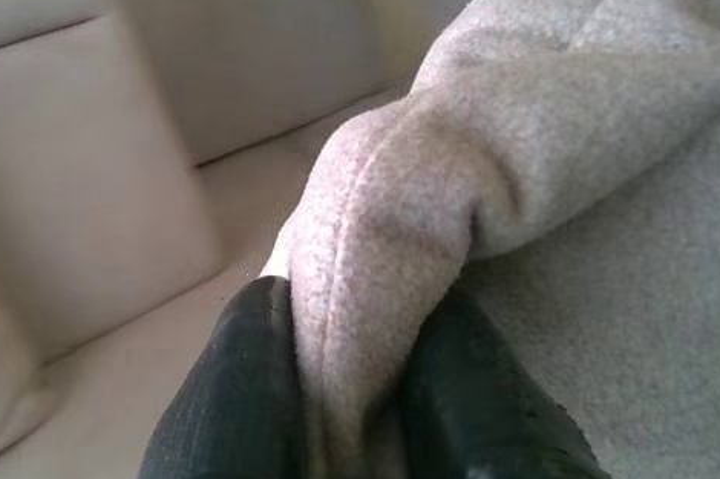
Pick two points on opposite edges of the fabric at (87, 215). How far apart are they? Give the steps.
Real span ≈ 40.4 cm
Endpoints: (4, 49), (136, 314)
Span in pixels = √((136 - 4)² + (314 - 49)²) = 296 px
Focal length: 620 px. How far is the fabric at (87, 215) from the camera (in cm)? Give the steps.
Distance = focal length × real span / span in pixels = 620 × 40.4 / 296 = 84.6 cm
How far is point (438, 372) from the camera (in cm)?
6.4
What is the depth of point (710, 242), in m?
0.09
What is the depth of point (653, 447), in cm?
9.0
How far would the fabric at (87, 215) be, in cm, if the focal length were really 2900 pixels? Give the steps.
Distance = focal length × real span / span in pixels = 2900 × 40.4 / 296 = 395.8 cm
